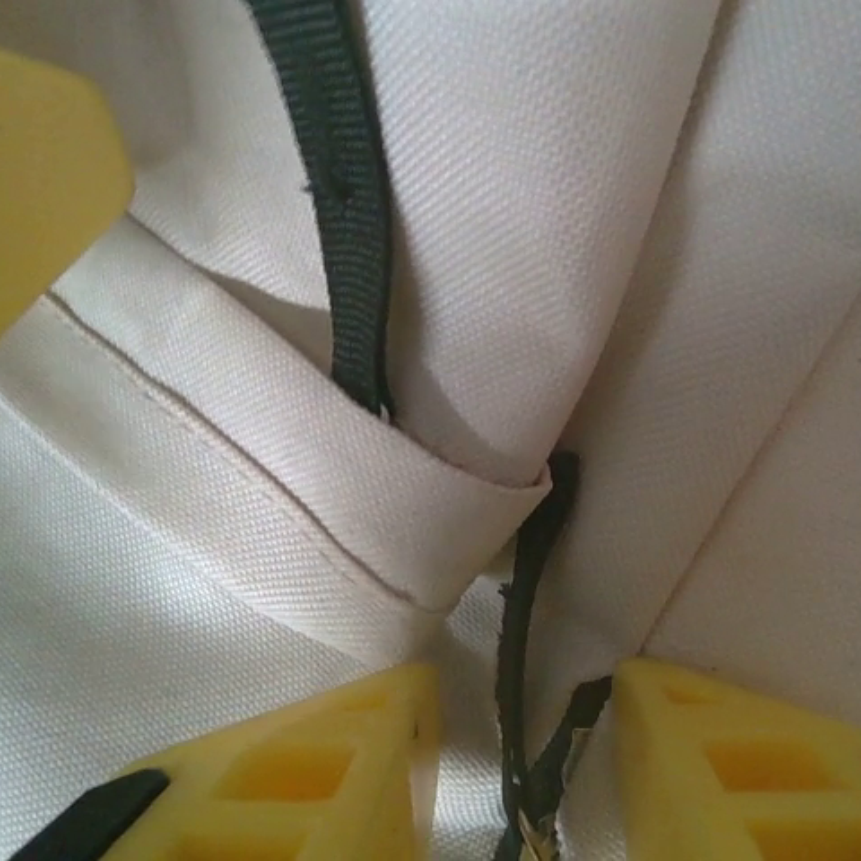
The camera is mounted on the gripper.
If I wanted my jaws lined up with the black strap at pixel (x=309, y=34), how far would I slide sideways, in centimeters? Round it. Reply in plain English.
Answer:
The side offset from the fingertips to the black strap at pixel (x=309, y=34) works out to 2 cm to the left.
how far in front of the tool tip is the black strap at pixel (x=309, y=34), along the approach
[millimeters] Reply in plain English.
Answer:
Only counting the approach direction, the black strap at pixel (x=309, y=34) is forward of the fingertip plane by 12 mm.
